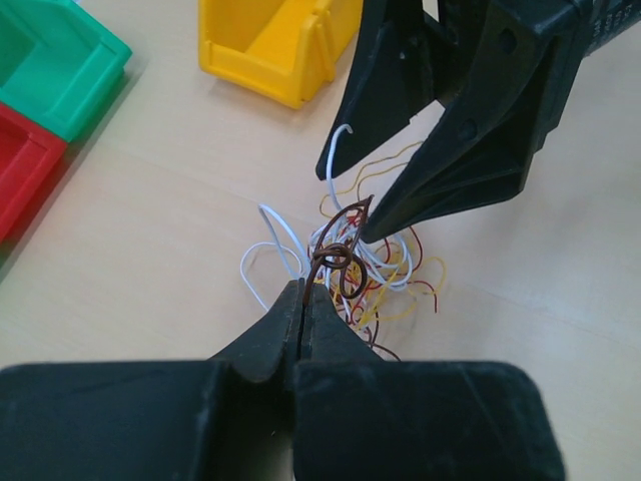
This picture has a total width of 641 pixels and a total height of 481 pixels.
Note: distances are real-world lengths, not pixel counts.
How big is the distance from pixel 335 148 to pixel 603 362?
0.236 metres

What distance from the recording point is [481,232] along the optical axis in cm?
31.1

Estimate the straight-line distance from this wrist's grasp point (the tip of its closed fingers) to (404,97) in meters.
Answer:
0.120

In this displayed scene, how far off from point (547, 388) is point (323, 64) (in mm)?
321

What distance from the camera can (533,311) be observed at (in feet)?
0.935

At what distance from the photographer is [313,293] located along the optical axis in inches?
5.03

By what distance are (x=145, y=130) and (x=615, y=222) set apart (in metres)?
0.435

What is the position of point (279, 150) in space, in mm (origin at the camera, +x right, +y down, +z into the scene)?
(-41, -90, 370)

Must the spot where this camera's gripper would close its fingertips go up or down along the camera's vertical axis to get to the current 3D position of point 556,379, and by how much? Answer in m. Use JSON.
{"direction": "down", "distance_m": 0.076}

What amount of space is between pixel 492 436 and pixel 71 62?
0.572 m

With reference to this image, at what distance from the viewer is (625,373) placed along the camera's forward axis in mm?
262

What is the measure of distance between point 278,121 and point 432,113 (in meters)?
0.145

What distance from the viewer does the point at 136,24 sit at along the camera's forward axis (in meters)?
0.465

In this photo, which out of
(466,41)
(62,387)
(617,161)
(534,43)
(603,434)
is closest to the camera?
(62,387)

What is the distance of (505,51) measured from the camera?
0.122m

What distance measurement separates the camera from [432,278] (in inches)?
12.03

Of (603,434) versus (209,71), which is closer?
(603,434)

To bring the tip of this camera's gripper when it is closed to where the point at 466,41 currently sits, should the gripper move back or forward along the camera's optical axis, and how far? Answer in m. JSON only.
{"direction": "forward", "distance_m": 0.020}

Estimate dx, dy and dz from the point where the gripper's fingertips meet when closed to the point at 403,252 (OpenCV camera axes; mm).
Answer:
(69, -12, 162)

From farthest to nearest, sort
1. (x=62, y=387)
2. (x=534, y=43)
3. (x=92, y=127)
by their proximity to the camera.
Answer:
(x=92, y=127)
(x=534, y=43)
(x=62, y=387)

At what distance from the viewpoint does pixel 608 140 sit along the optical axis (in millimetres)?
318

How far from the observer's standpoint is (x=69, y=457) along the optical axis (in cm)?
2.9

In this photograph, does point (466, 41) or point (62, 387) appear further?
point (466, 41)

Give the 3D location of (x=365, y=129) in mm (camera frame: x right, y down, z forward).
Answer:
(22, -61, 206)

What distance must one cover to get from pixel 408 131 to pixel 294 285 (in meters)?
0.260

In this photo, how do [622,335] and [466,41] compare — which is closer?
[466,41]

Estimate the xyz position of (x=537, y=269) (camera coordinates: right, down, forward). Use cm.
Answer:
(16.2, 1.7, 29.5)
